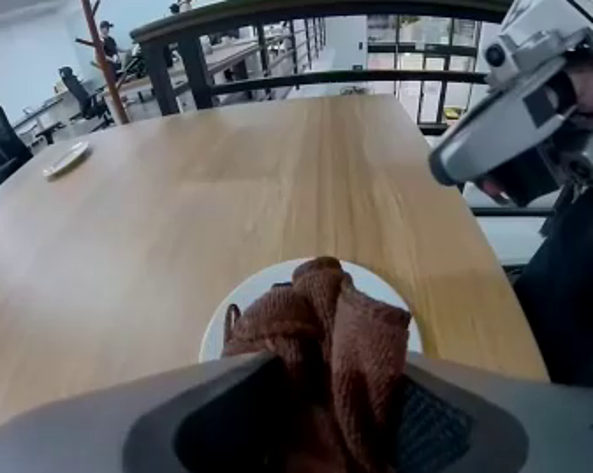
- Could you estimate how far the surface at 354,13 is from the camera? Use cm. Use a full sentence.
- Measured from the camera, the surface at 354,13 is 42.3 centimeters away.
- distance the surface at 315,171 and the surface at 152,368
Use cm. Reply in plain English.
- Straight-line distance, the surface at 315,171 to the surface at 152,368: 28.4 centimeters.
- distance camera the surface at 537,185
Use cm. Use a full sentence.
- From the viewpoint of this photo, the surface at 537,185 is 14.0 centimeters away.
- Please tell me the depth of the surface at 442,384 as seen from the camera. Use cm. Use a full sentence.
- From where the picture was taken, the surface at 442,384 is about 7.1 centimeters away.
- How far back from the lens is the surface at 275,194? Use cm. Use a full sentence.
- Seen from the camera, the surface at 275,194 lies at a depth of 32.1 centimeters.
- Less than 30 centimeters between the lens and the surface at 236,178? Yes or no?
- no
- Do you think the surface at 315,171 or the surface at 152,368 is closer to the camera? Use a full sentence.
- Of the two, the surface at 315,171 and the surface at 152,368, the one nearest the camera is the surface at 152,368.
